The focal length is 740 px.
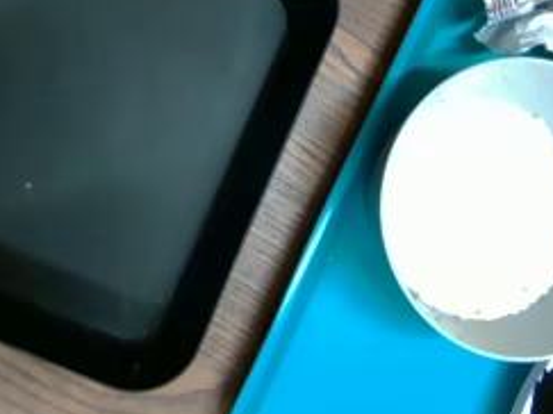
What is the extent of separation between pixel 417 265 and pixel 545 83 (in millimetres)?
94

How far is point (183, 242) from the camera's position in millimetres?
321

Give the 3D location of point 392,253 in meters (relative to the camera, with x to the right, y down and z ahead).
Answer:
(0.044, 0.018, 0.302)

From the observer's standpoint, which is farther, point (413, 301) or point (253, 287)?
point (253, 287)

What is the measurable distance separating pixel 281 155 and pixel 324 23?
0.057 meters

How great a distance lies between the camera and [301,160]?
33.4cm

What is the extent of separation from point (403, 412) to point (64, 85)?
0.209 m

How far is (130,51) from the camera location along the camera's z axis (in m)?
0.310

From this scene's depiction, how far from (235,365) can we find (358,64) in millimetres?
145

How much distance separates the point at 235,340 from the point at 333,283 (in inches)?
1.97

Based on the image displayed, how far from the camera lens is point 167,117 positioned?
31.5cm

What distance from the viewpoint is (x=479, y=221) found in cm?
34.4

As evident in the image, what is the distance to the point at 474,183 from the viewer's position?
343mm

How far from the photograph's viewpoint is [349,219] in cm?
33.9

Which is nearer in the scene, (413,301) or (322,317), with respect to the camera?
(413,301)

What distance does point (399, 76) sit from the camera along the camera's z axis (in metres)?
0.329

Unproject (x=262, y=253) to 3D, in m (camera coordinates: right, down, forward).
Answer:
(-0.007, 0.020, 0.332)

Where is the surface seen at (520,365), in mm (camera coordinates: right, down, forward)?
(110, 71, 364)

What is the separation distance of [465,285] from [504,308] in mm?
20

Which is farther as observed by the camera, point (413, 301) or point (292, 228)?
point (292, 228)

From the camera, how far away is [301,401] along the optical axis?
0.339m
